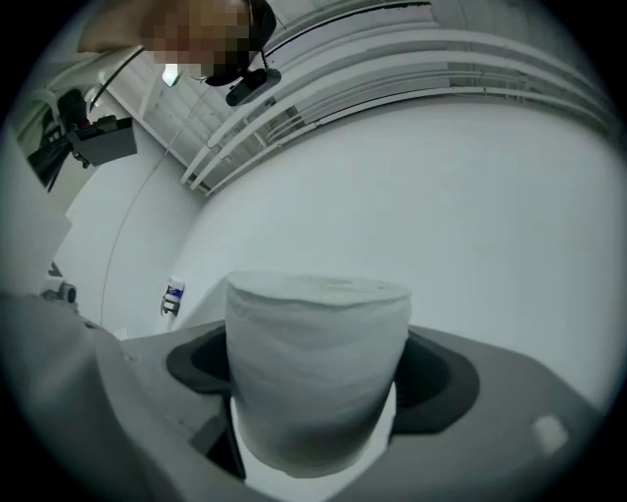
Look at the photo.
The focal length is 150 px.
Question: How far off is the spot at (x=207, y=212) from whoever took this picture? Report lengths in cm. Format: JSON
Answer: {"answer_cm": 144.6}

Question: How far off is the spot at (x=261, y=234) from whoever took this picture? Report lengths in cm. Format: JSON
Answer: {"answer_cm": 62.6}

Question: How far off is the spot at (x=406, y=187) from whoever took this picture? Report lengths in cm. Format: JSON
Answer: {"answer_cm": 38.2}

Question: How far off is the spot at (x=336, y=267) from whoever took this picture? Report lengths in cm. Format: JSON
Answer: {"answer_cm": 37.2}

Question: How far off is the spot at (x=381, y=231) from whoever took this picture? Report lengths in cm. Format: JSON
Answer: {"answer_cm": 35.8}

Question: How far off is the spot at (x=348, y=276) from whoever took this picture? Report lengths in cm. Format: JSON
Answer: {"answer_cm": 34.5}

